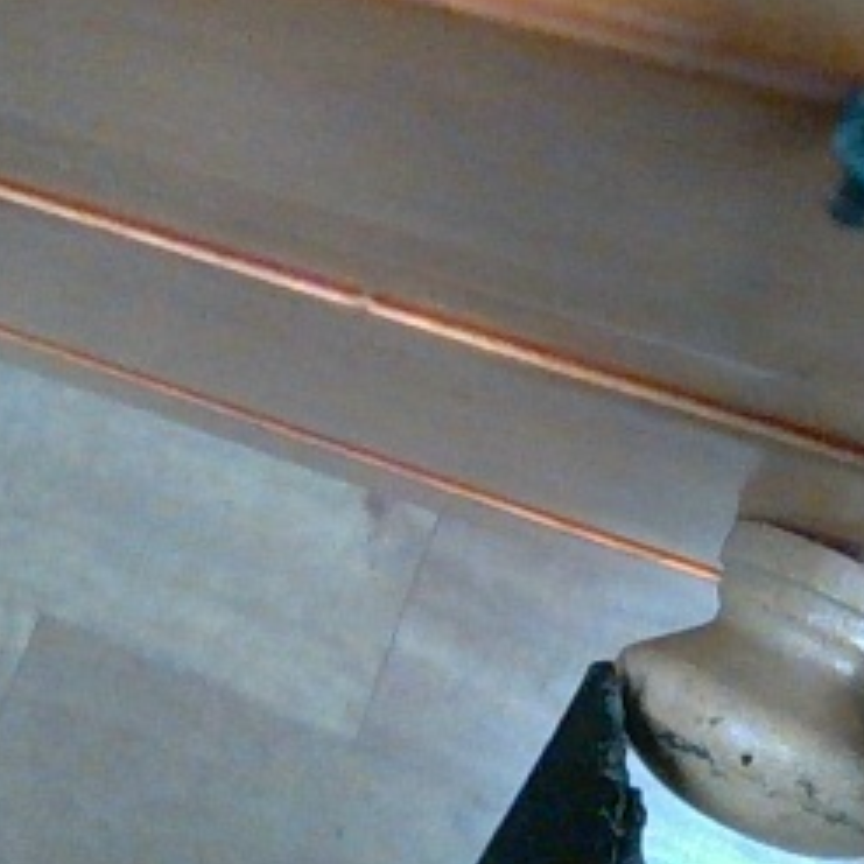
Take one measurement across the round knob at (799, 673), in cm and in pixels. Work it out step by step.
Actual size ≈ 2.0 cm
Edges: (732, 826), (851, 557)
Size in the image = √((851 − 732)² + (826 − 557)²) = 294 px
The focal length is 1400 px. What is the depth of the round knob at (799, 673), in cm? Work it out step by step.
Depth = focal length × actual size ÷ size in the image = 1400 × 2.0 ÷ 294 = 9.5 cm
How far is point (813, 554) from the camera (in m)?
0.089
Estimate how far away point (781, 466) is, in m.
0.084
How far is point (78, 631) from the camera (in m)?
0.453
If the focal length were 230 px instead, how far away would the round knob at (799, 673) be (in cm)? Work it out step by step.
Depth = focal length × actual size ÷ size in the image = 230 × 2.0 ÷ 294 = 1.6 cm
